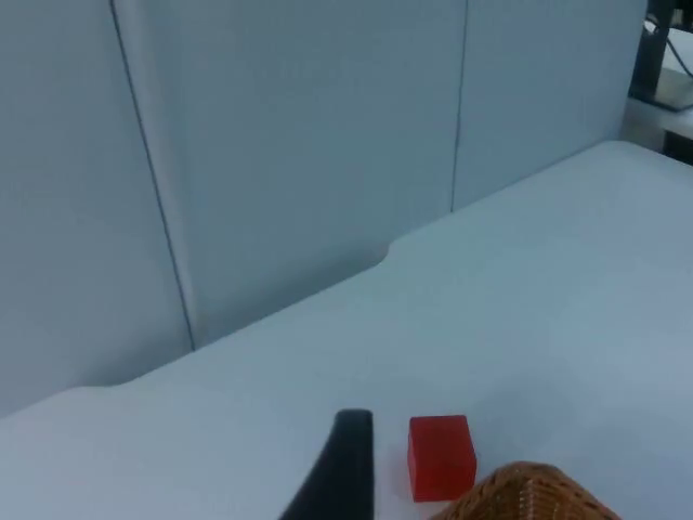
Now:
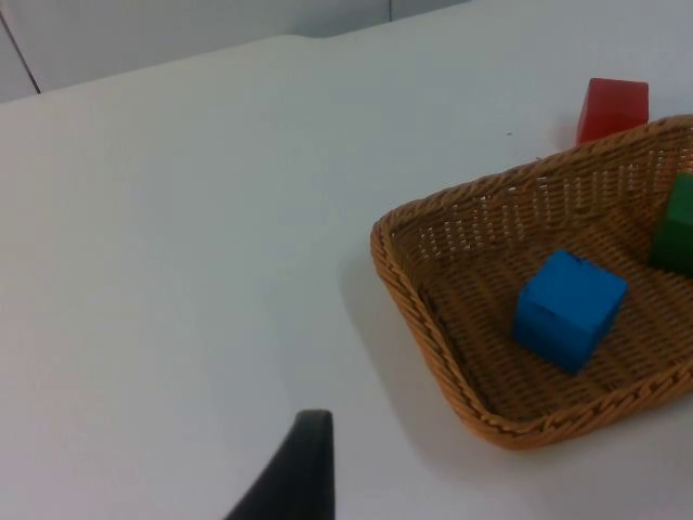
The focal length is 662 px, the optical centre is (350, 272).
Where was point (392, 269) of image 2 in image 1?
out of view
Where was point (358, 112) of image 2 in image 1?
[169, 484]
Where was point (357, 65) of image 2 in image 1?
[161, 416]
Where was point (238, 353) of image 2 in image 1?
out of view
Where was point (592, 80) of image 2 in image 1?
[412, 421]
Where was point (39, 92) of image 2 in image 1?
out of view
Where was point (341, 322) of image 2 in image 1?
out of view
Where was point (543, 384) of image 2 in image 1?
out of view
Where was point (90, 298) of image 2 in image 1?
out of view
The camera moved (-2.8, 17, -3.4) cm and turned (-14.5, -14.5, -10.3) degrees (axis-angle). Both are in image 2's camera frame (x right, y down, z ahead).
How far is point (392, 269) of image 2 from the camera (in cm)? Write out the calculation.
Same point in image 1: out of view, so can't triangulate
Depth: about 43.5 cm
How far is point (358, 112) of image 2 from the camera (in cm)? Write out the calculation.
Same point in image 1: (169, 484)
Lens distortion: small
Without the rotation = (169, 484) rotated by (14.5, 14.5, 10.3) degrees = (327, 287)
Parallax in y = 287 - 112 = 175 px
Pixels from centre = 287 - 272 = 15 px
Depth = (focal length * move down - pixels from centre * move ahead) / parallax = (662 * 17 - 15 * (-3.4)) / 175 = (11254 - (-51)) / 175 = 11305 / 175 = 64.6 cm
